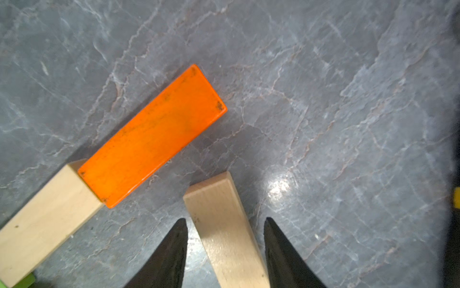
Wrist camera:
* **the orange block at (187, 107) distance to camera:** 8.7 centimetres
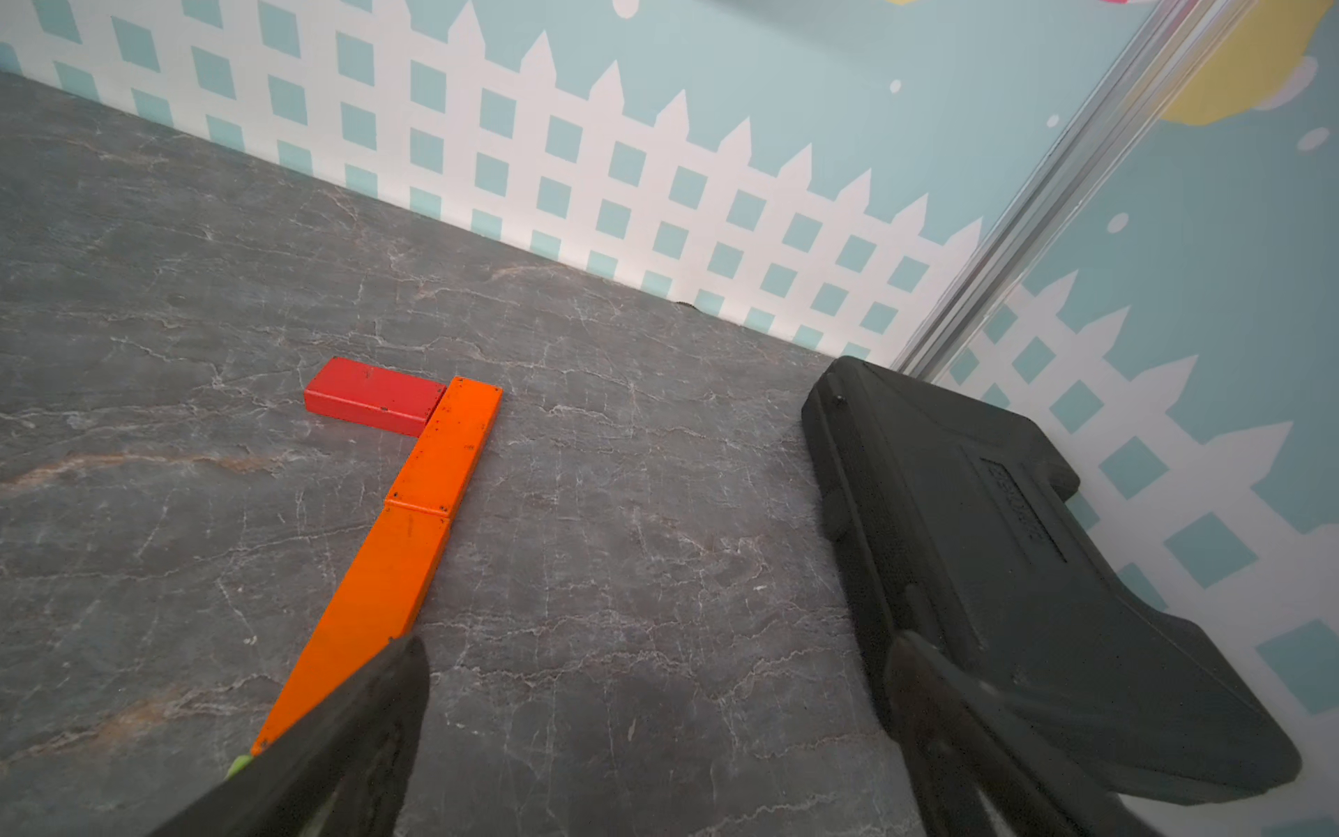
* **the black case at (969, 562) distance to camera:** 23.2 centimetres
